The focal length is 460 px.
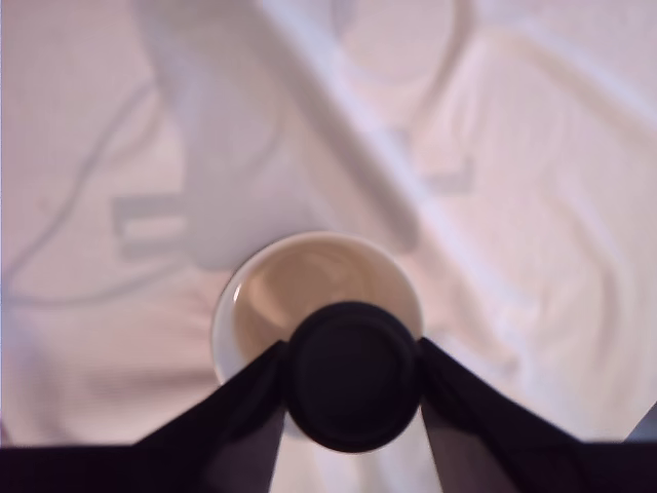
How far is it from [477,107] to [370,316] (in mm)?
168

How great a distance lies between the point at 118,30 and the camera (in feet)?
0.69

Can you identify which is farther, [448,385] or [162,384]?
[162,384]

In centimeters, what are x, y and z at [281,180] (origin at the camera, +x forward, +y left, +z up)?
(22.8, 2.5, 3.2)

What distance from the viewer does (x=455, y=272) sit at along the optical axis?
24.5 centimetres

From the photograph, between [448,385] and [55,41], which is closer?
[448,385]

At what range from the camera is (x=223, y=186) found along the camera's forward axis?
22.4cm

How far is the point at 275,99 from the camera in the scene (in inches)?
8.80

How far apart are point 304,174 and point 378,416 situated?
5.71 inches

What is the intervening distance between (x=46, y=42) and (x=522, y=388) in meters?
0.29

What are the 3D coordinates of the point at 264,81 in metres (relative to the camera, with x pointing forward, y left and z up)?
(0.222, 0.032, 0.078)

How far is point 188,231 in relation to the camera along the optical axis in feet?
0.73

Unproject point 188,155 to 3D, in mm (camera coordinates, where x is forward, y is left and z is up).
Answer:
(221, 68, 42)

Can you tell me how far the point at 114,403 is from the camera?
0.23 meters

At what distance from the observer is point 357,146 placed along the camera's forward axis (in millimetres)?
231

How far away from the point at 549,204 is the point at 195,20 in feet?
0.66

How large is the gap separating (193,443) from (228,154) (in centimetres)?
16.5

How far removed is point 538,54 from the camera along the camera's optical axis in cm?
24.0

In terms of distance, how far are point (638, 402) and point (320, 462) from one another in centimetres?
18.8

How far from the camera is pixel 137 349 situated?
226 millimetres

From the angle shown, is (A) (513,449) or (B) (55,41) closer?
(A) (513,449)
